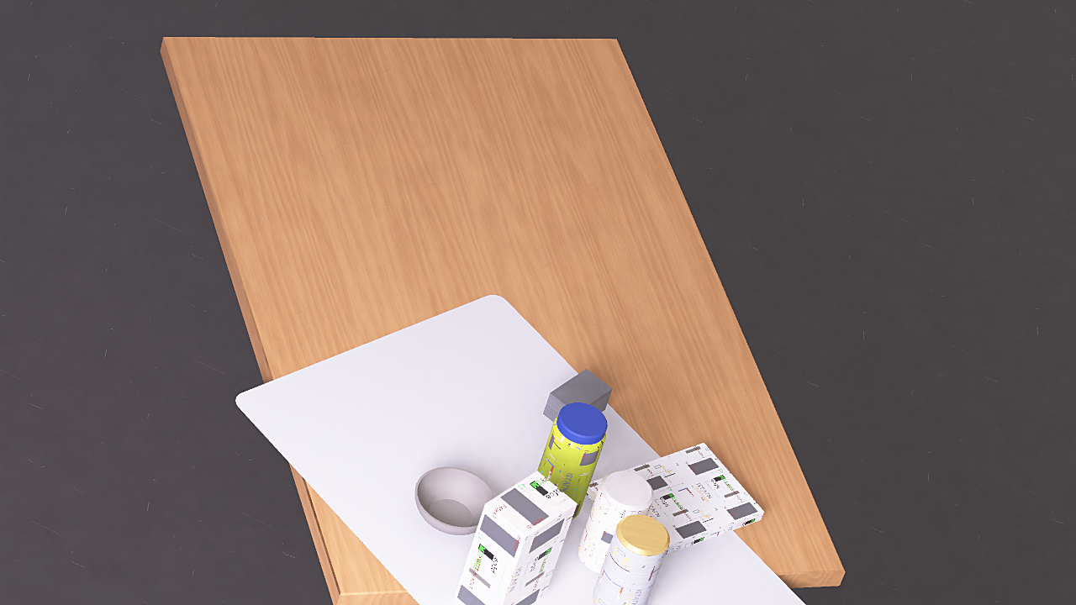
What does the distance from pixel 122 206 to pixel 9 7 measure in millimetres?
501

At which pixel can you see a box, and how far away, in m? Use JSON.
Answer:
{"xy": [517, 544], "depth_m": 4.746}

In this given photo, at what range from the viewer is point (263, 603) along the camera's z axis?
6032mm

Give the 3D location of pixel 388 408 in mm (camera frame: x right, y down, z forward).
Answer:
(-185, 132, 5067)

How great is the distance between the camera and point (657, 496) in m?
5.046

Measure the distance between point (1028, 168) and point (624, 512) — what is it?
253.2 centimetres

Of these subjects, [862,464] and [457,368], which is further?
[862,464]

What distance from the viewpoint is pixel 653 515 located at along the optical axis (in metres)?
5.019

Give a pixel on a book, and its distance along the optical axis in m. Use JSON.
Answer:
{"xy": [693, 497], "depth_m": 5.060}

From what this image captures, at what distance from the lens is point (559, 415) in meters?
4.908

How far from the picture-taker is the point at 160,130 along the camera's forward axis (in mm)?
6749

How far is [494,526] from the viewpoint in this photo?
187.39 inches

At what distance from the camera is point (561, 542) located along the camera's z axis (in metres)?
4.830

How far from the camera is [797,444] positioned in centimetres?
656.2

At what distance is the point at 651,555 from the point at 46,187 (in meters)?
2.047

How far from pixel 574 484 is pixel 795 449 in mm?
1652

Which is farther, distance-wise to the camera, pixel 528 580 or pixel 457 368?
pixel 457 368

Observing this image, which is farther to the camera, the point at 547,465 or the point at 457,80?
the point at 457,80

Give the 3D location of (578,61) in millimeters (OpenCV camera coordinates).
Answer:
(56, -334, 5663)
